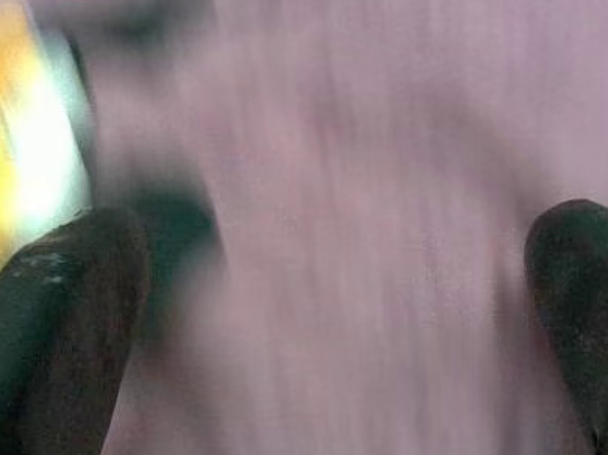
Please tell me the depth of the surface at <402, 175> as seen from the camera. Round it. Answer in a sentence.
The surface at <402, 175> sits 13 centimeters from the camera.

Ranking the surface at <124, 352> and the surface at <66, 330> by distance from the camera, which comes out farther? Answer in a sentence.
Ranking the surface at <124, 352> and the surface at <66, 330> by depth, the farther comes out as the surface at <124, 352>.

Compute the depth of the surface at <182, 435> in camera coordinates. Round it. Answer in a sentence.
The camera depth at the surface at <182, 435> is 11 centimeters.

